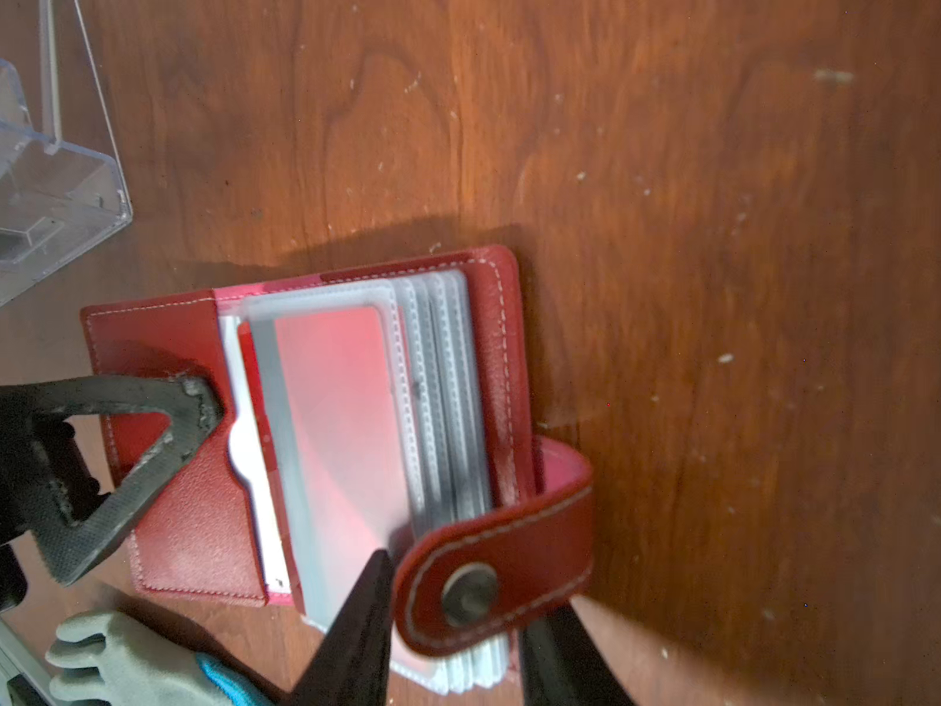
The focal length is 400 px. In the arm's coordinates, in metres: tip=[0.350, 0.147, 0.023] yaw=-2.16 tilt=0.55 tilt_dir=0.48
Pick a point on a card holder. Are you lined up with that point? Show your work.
Card holder: pixel (193, 548)
Where the gripper would land: (474, 534)
Gap right in the image: about -0.099 m
Gap up in the image: about -0.026 m
Image right, in the arm's axes = (cos(yaw), sin(yaw)) = (cos(-2.16), sin(-2.16)) = (-0.556, -0.831)
Image up, in the arm's axes = (-sin(yaw), cos(yaw)) = (0.831, -0.556)
Move = gap right * image right + gap up * image up = -0.099 * (-0.556, -0.831) + (-0.026) * (0.831, -0.556) = (0.033, 0.097) m
New position = tip + move = (0.350, 0.147) + (0.033, 0.097) = (0.383, 0.244) m
Distance to move = sqrt(0.033^2 + 0.097^2) = 0.102 m
Lined up (within 0.02 m)? 0.102 >= 0.02, so no
